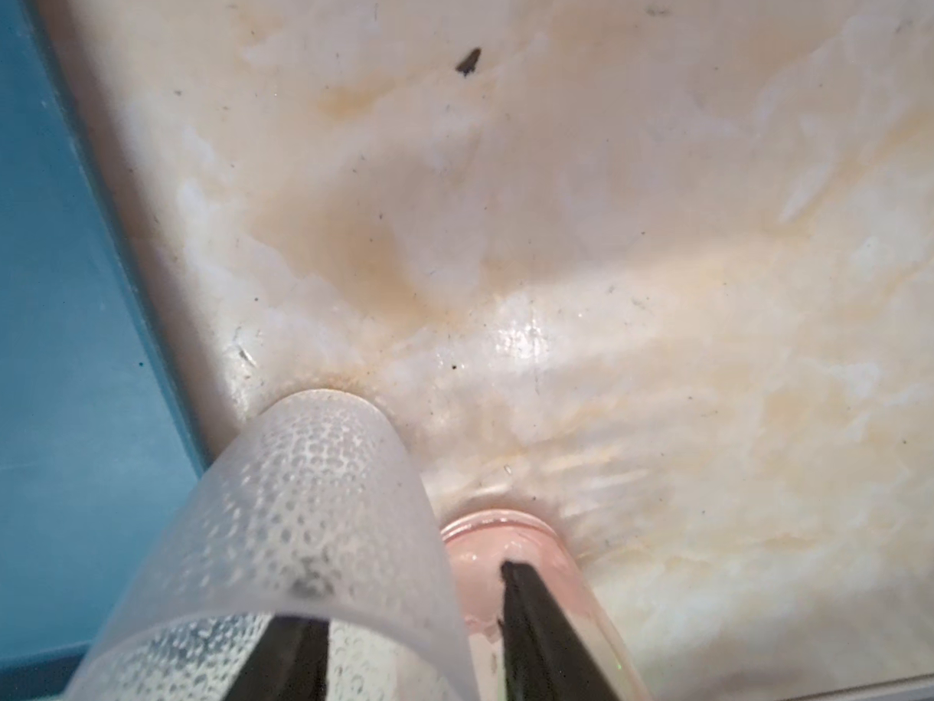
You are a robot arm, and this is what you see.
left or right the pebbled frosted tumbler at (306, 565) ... left
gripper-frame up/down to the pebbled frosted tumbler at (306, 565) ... up by 0.6 inches
